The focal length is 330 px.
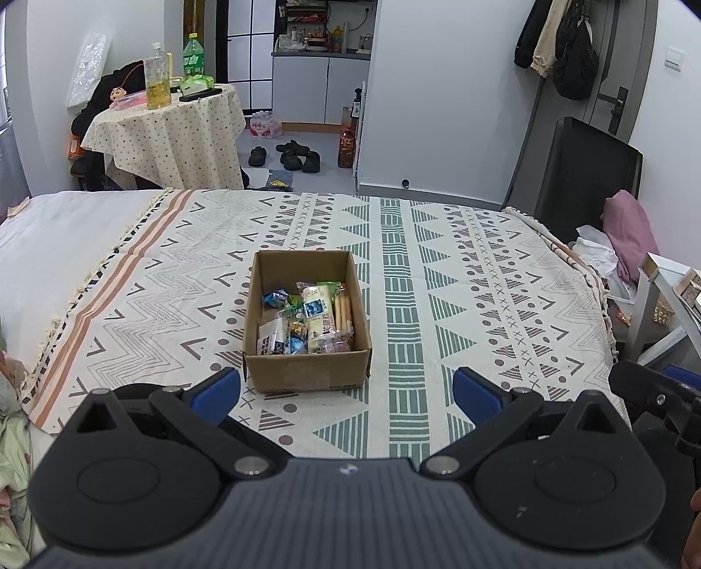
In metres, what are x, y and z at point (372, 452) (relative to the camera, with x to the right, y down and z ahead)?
(0.031, 0.204, 0.375)

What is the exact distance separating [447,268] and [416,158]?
1.250 m

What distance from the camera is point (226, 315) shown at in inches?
20.18

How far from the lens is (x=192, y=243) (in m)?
0.666

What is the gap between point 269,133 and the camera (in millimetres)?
2435

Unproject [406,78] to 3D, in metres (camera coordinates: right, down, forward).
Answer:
(0.296, -1.073, 1.371)

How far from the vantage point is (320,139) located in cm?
250.0

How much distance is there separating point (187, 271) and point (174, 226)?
20.4 centimetres

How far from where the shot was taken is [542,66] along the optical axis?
100.1cm

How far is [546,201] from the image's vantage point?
0.805 m

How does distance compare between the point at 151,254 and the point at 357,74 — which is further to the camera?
the point at 357,74

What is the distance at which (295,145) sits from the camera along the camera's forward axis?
2147 mm

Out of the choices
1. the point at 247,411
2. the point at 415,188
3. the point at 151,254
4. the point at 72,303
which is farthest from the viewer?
the point at 415,188

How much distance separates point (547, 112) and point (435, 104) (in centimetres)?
61.0

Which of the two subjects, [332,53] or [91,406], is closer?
[91,406]

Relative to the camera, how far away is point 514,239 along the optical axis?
29.73 inches

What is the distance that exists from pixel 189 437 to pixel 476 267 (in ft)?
2.247

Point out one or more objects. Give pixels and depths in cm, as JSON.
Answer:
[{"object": "patterned blanket", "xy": [175, 280], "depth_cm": 57.0}, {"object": "dotted cloth", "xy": [170, 131], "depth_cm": 80.5}, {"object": "open cardboard box", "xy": [306, 372], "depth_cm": 38.1}, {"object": "pale yellow packet", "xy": [319, 315], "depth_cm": 45.7}, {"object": "big bed", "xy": [481, 271], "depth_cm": 65.9}, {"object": "black chair", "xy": [578, 170], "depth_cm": 72.6}]
